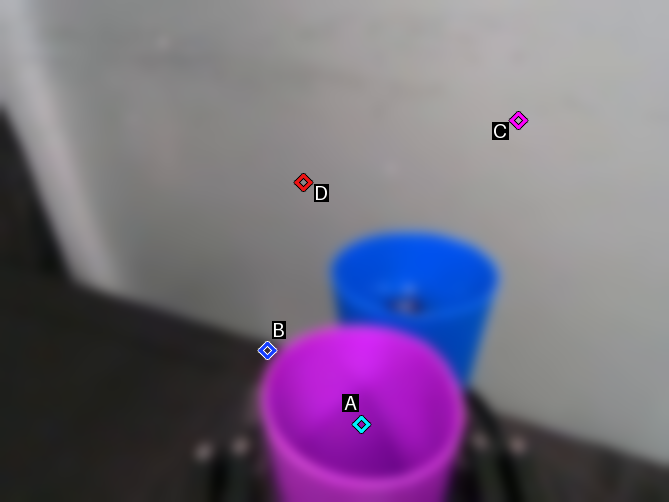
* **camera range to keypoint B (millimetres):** 425
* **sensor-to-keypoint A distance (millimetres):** 154
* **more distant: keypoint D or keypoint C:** keypoint D
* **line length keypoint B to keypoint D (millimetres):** 336
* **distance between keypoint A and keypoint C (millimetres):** 483
